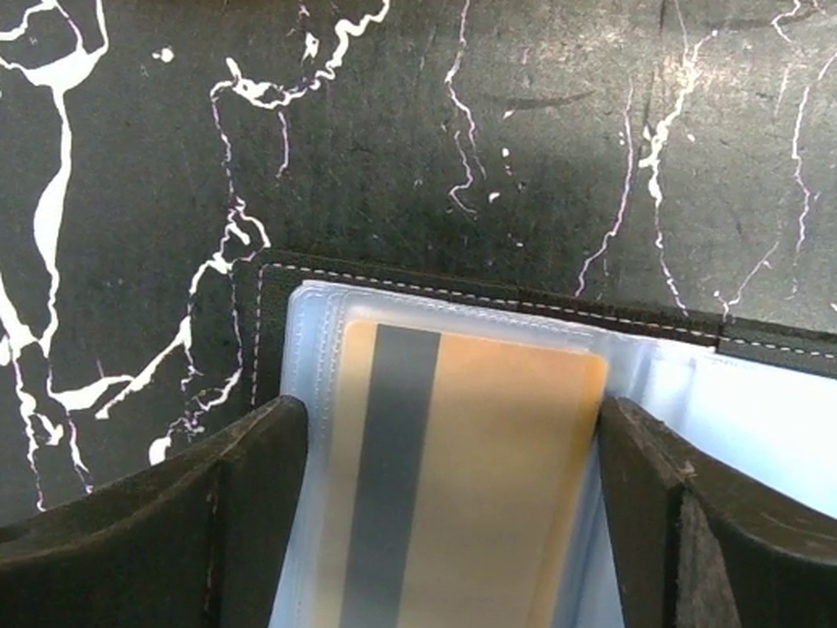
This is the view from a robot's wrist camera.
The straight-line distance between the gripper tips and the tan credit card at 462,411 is 0.3 cm.
